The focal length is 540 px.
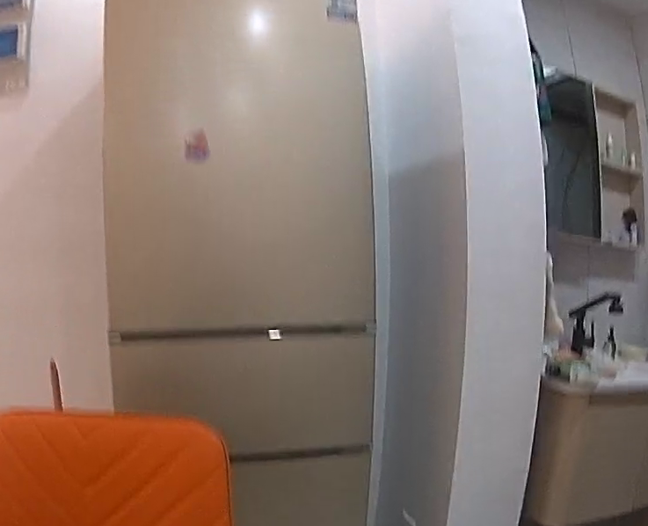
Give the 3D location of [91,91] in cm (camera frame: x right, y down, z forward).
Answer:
(-62.5, -52.0, 139.4)

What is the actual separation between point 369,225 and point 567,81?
123.4 cm

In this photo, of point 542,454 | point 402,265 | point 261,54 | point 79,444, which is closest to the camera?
point 79,444

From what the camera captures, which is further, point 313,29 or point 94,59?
point 94,59

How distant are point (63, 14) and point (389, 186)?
3.616 ft

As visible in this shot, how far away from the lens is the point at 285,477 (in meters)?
1.003

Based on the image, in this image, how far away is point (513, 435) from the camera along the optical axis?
4.059 feet

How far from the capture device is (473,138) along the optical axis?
122.2 cm

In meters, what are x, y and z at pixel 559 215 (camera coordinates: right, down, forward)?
(0.806, -0.193, 1.730)

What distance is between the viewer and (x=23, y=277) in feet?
4.355

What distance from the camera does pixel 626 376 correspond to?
1.406 meters

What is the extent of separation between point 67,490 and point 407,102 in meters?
1.305

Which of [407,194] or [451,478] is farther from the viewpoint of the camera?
[407,194]

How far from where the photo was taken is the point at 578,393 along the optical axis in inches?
49.84

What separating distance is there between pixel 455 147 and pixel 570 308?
876 millimetres

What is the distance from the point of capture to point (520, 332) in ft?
4.075

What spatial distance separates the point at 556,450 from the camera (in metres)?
1.302

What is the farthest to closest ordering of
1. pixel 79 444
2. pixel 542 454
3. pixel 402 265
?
pixel 402 265 > pixel 542 454 > pixel 79 444

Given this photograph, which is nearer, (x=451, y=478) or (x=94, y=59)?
(x=451, y=478)

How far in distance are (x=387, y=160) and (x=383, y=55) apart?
0.343 meters

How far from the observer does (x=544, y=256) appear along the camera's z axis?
126.8cm

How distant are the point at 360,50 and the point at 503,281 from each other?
60.0cm

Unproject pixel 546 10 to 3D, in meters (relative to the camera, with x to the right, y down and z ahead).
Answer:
(0.899, -1.023, 1.839)
